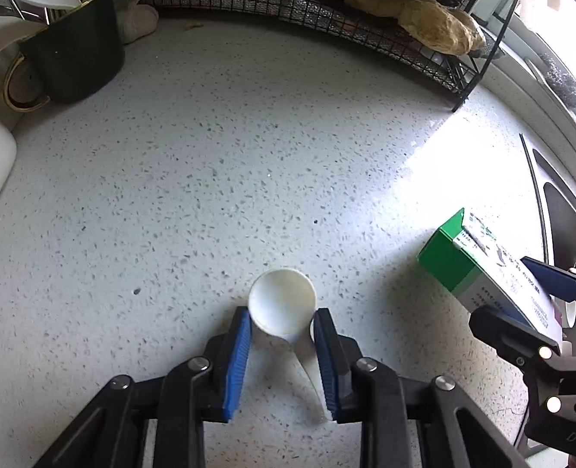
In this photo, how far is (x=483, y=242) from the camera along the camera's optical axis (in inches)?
4.38

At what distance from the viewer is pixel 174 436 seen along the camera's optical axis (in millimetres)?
41

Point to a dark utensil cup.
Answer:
[73, 54]

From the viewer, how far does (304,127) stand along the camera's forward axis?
170 millimetres

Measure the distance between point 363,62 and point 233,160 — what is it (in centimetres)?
17.7

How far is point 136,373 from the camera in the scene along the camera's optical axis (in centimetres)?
10.6

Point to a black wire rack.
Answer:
(319, 10)

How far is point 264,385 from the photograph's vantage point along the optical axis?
0.116 m

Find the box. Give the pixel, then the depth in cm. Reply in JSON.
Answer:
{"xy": [462, 265], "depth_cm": 10.6}

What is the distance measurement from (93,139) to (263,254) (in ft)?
0.495

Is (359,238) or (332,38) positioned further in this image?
(332,38)

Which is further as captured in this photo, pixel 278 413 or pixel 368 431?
pixel 278 413

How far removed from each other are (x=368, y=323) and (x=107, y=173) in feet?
0.601

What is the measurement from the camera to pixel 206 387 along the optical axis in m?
0.064

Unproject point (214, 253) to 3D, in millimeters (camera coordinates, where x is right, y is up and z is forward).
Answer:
(-38, -10, 134)

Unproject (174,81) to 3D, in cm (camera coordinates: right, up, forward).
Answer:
(-8.9, 12.3, 17.1)

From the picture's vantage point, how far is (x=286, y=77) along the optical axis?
187mm

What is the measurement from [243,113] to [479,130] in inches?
9.78

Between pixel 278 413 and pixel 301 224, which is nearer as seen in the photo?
pixel 278 413

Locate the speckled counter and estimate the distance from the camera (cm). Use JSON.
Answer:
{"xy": [233, 170], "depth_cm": 15.1}

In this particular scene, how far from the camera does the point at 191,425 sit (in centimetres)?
4.6

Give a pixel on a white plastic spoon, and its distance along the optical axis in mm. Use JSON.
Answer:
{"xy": [283, 306], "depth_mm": 110}
